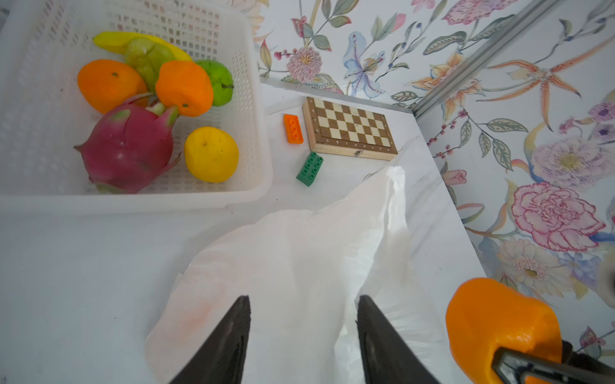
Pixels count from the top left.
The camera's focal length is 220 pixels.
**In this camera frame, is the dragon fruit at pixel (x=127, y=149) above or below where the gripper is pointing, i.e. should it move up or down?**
Up

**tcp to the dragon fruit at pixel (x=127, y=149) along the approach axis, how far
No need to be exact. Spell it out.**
Seven inches

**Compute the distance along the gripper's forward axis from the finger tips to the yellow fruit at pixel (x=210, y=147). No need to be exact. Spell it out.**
Nine inches

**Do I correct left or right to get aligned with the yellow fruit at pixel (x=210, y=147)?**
Left

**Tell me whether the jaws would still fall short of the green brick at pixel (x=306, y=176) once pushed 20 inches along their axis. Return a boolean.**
False

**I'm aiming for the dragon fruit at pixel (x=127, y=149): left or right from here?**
Left

